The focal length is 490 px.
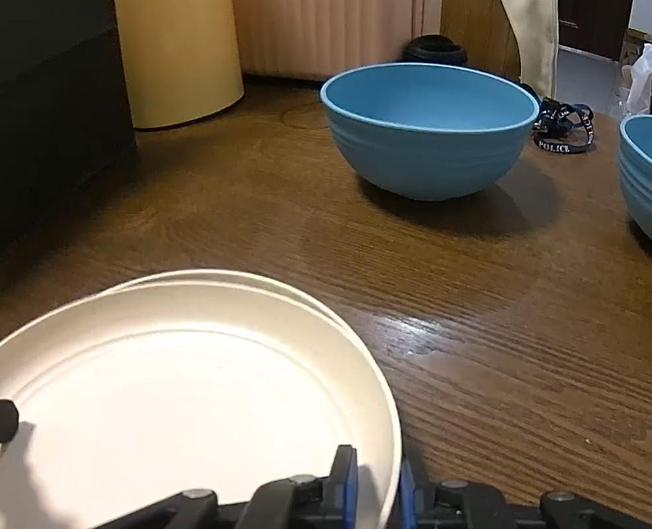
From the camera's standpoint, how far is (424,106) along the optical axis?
382mm

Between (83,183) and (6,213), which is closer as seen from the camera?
(6,213)

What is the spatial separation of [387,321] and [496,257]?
0.292ft

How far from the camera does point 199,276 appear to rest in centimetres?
22.7

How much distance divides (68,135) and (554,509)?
1.477ft

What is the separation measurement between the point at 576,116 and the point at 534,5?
277 mm

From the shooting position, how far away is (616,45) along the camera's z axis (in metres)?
3.629

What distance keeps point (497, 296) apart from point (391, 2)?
0.340 meters

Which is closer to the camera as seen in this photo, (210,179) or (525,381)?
(525,381)

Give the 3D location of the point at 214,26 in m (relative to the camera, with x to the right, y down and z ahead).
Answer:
(-0.119, -0.249, 0.457)

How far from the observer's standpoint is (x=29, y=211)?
37.3 centimetres

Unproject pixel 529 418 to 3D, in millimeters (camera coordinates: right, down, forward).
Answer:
(92, 69, 200)

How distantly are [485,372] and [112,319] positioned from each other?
18.3 centimetres

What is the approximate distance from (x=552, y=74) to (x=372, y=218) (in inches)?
19.63

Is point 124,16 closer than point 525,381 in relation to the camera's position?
No

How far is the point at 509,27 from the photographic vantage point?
61.5cm

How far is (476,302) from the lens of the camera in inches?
10.27

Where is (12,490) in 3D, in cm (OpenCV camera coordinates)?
(-13.5, 8.6, 15.8)

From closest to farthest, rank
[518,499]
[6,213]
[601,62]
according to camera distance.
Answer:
1. [518,499]
2. [6,213]
3. [601,62]

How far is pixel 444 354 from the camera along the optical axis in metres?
0.234

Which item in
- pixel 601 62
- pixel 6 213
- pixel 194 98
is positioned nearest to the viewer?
pixel 6 213

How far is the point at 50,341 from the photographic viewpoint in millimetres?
208

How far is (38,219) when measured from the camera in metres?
0.381
